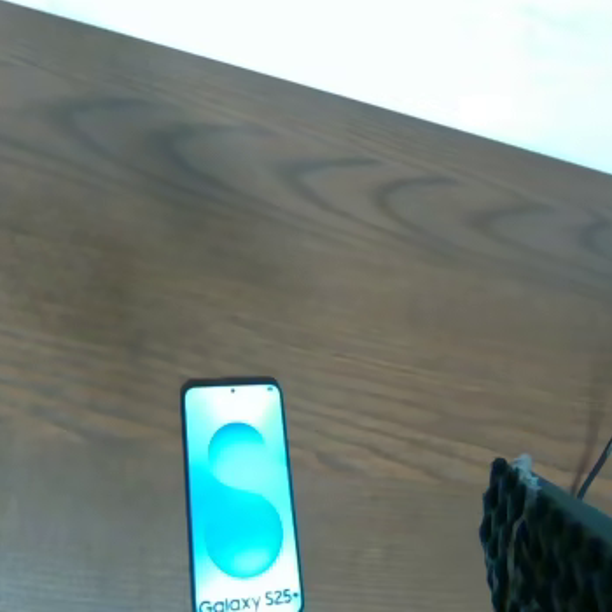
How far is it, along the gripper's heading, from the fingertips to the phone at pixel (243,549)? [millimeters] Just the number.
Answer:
196
